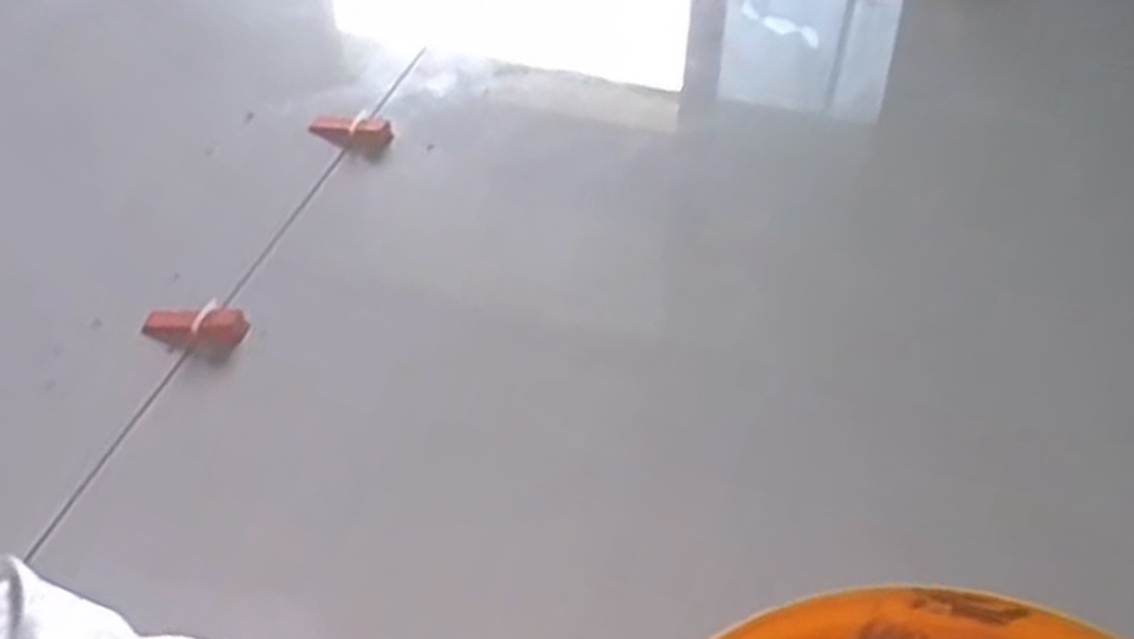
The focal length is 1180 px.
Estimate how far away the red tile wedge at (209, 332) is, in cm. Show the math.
Edge pixels: (141, 328), (249, 326)
True span ≈ 7.8 cm
Span in pixels = √((249 - 141)² + (328 - 326)²) = 108 px
Depth = focal length · true span / span in pixels = 1180 · 7.8 / 108 = 85.2 cm
